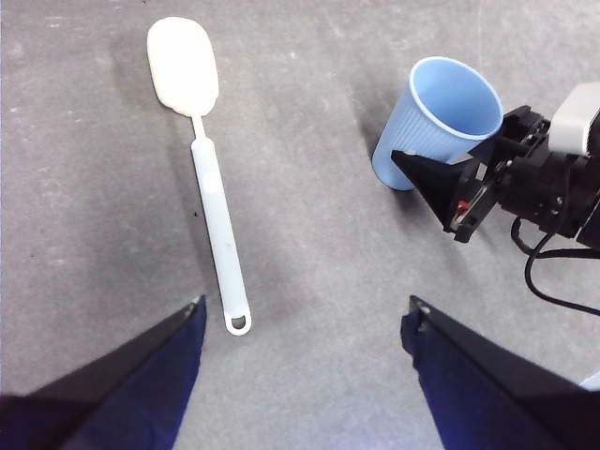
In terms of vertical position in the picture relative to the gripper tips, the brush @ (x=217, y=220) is further up.
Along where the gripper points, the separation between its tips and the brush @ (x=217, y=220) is 22 centimeters.
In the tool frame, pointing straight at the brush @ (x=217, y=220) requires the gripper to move down.
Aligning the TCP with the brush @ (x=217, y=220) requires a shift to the left.
